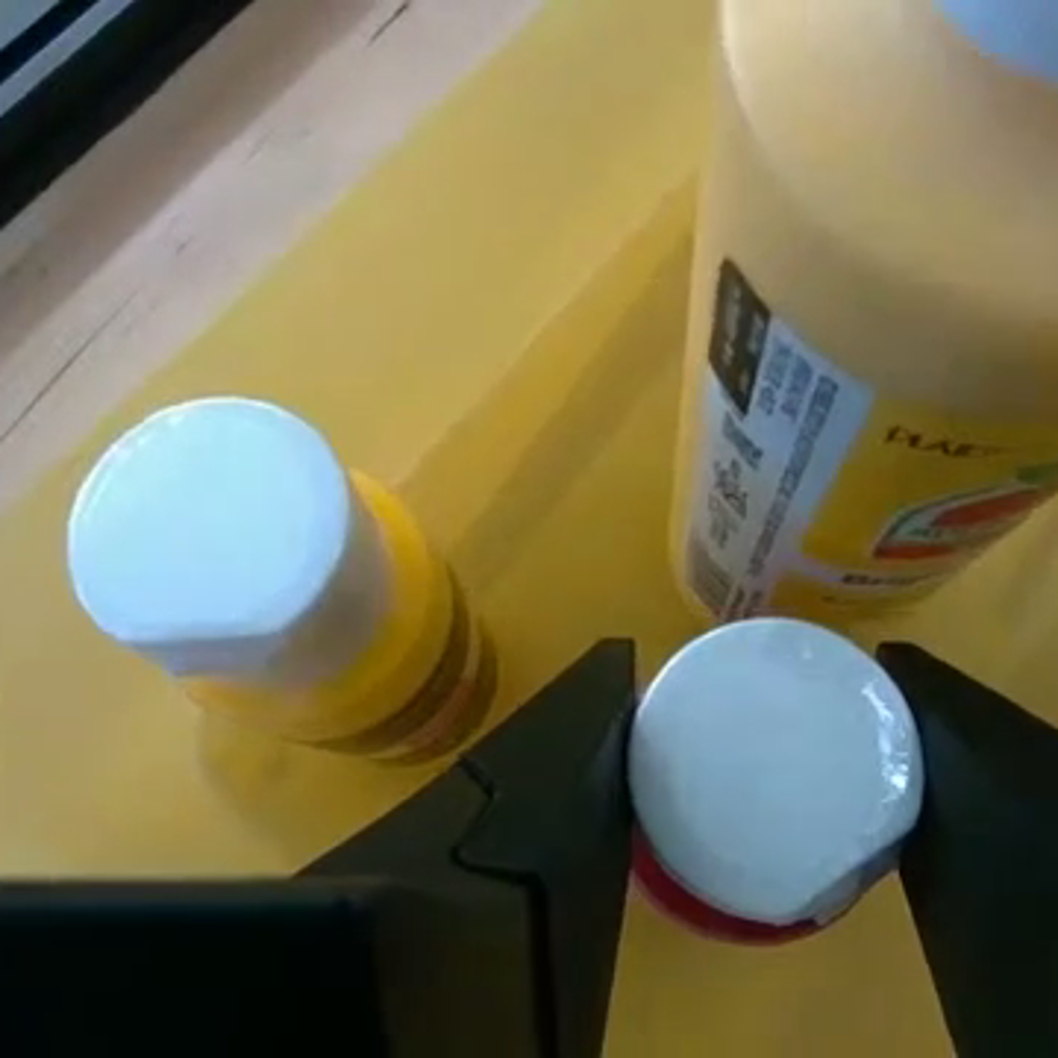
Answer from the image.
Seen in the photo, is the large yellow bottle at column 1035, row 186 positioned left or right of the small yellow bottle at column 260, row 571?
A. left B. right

B. right

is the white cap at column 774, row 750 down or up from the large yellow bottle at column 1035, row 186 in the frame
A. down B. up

A. down

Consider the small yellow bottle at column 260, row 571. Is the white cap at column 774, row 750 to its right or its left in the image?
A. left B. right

B. right

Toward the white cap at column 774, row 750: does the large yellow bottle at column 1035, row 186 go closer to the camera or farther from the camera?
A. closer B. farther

B. farther

